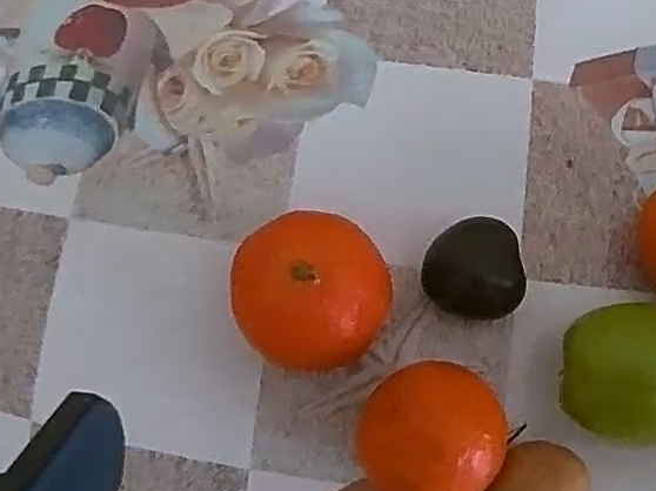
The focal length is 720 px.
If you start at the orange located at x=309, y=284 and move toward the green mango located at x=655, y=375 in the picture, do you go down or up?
down
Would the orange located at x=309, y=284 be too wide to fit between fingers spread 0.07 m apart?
No
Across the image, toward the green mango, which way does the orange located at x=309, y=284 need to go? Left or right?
right
